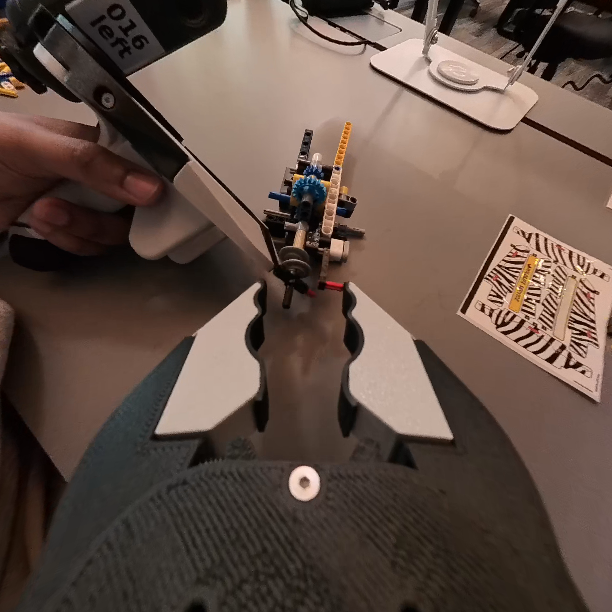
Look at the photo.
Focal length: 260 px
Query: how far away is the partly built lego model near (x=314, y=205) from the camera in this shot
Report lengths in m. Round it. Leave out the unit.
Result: 0.17
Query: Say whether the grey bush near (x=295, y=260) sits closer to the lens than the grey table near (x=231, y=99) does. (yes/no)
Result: yes
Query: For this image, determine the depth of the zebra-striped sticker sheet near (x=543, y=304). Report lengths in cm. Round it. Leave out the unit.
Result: 21
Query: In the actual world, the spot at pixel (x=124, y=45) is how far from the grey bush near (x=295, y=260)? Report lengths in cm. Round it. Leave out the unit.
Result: 16
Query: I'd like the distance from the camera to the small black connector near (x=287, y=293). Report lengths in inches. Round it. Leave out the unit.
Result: 6
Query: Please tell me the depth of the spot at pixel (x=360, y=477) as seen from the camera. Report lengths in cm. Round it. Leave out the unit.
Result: 5
